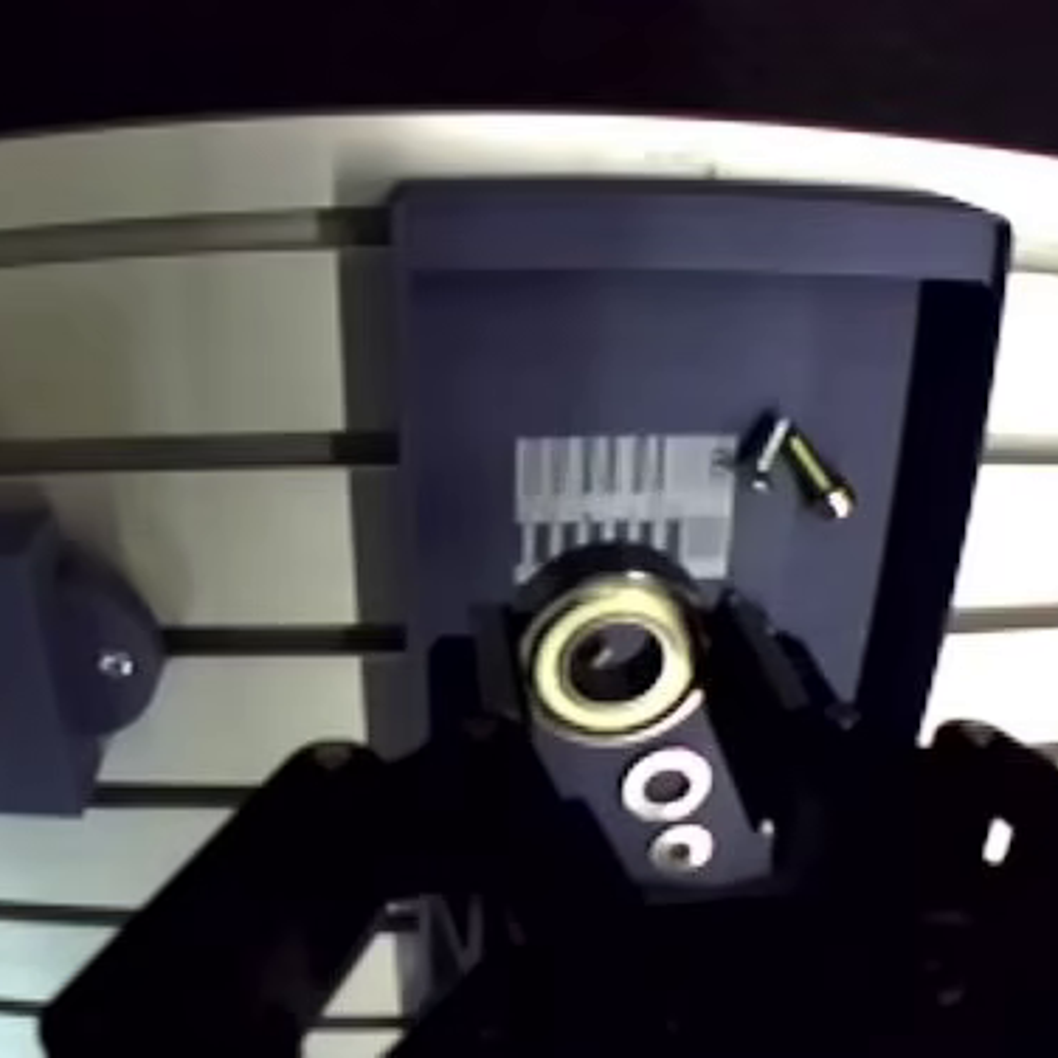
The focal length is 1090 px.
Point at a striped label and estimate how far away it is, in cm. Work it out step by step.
Pixel: (603, 499)
Edges: (517, 510), (733, 504)
Span in the image = sqrt((733 - 517)**2 + (510 - 504)**2) = 216 px
Real span ~ 5.0 cm
Depth = focal length * real span / span in the image = 1090 * 5.0 / 216 = 25.2 cm
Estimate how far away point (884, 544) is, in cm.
24.6
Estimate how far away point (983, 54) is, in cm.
20.3
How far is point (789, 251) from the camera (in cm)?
19.1
